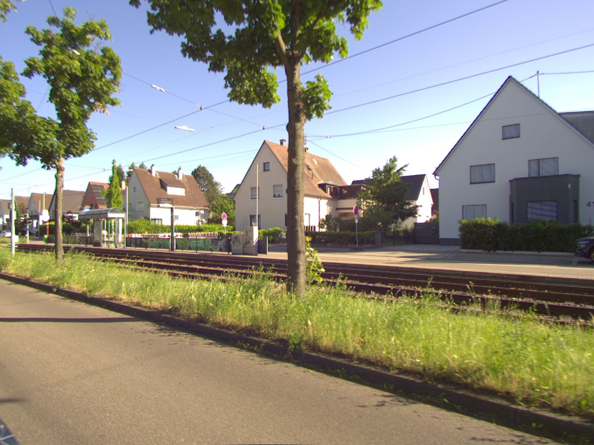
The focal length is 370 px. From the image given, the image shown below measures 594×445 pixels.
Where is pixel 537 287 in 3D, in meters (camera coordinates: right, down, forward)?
(5.99, 1.60, 9.73)

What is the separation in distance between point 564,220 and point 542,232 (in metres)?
4.83

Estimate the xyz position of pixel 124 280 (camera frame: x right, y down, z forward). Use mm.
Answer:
(-4421, 1443, 9209)

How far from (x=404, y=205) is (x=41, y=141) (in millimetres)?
27441

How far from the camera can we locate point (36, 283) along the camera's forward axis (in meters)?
9.58

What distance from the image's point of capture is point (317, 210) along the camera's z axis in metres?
40.2

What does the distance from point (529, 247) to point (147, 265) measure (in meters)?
19.8

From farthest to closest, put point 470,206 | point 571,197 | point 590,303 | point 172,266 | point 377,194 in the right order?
point 377,194
point 470,206
point 571,197
point 172,266
point 590,303

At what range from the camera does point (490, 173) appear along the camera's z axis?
27204mm

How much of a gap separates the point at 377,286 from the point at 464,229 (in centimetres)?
1460

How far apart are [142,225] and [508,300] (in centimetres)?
4640

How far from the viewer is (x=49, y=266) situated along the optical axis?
1125cm

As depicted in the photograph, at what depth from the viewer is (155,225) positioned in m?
54.8

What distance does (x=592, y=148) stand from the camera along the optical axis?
78.3ft

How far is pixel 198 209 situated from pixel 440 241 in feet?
136

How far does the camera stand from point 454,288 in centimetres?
951

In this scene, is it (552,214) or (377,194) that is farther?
(377,194)

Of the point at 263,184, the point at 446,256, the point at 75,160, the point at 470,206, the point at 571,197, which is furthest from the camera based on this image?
the point at 263,184

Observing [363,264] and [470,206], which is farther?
[470,206]

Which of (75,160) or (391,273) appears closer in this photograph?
(391,273)

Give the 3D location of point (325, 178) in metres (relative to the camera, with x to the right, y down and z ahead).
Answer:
(3.55, -5.34, 46.74)

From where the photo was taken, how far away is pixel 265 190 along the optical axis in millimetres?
40353

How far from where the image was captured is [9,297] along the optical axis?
8.23m
